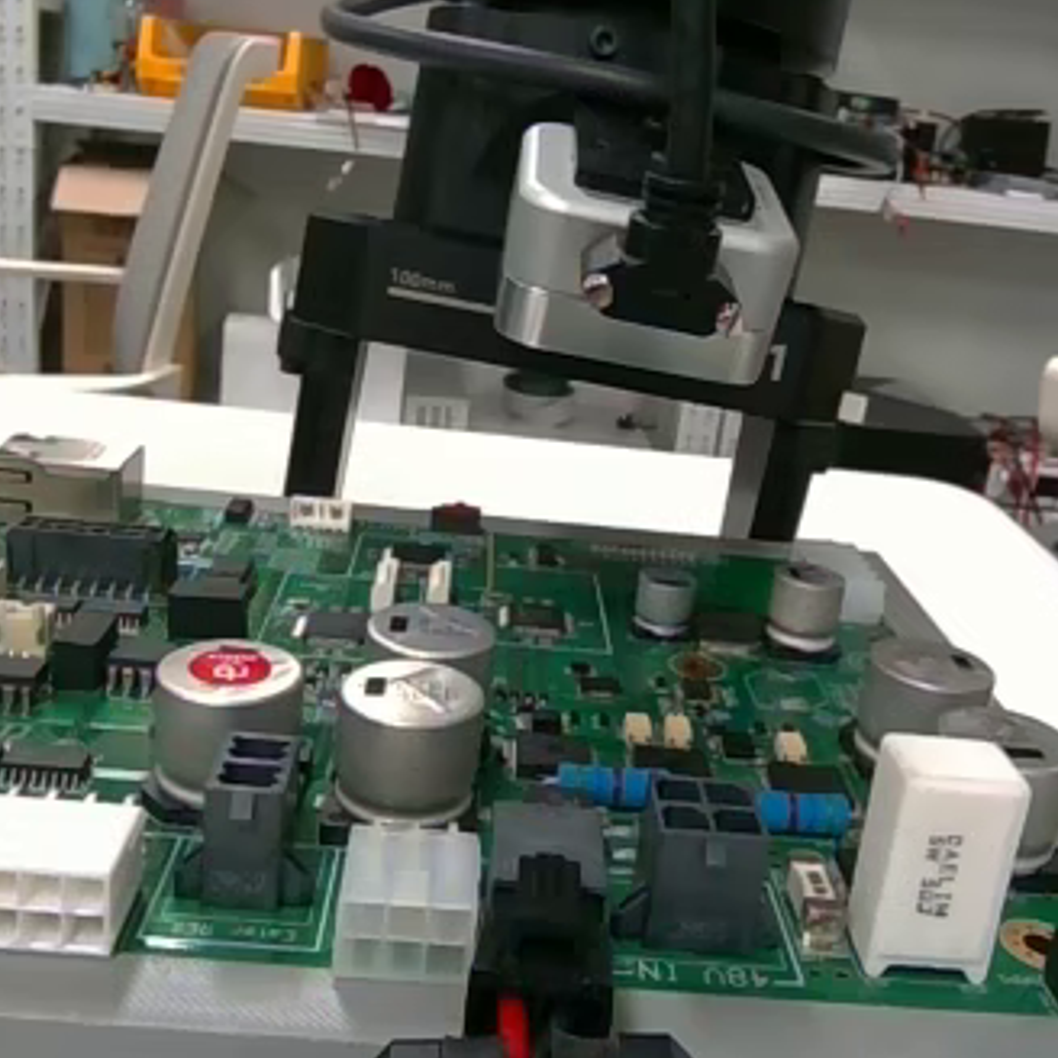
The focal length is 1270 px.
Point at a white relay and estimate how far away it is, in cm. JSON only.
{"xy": [930, 849], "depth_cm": 13.4}
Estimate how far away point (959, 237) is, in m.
2.92
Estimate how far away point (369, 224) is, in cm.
24.3
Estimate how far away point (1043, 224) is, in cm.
252.2
